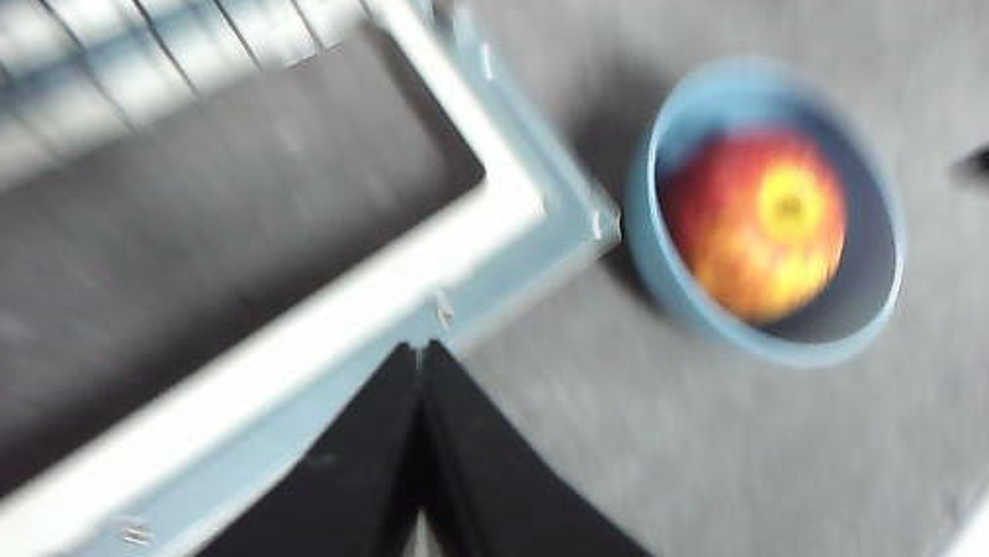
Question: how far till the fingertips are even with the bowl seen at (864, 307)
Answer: 0.220 meters

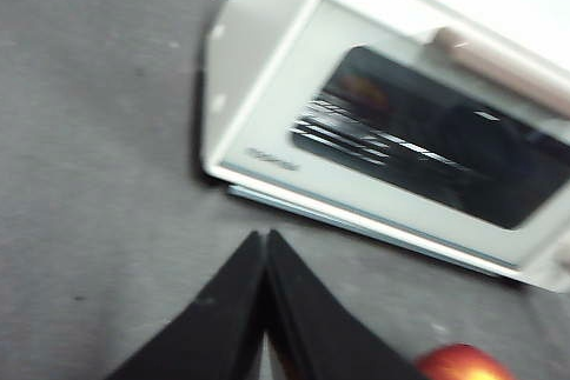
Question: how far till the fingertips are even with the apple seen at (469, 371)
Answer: 0.127 meters

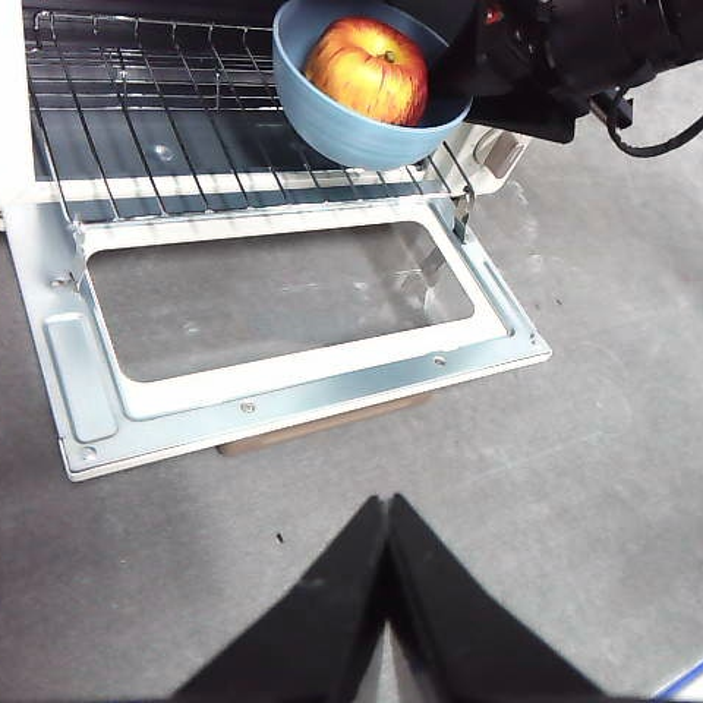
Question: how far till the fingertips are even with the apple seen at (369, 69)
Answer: 0.287 meters

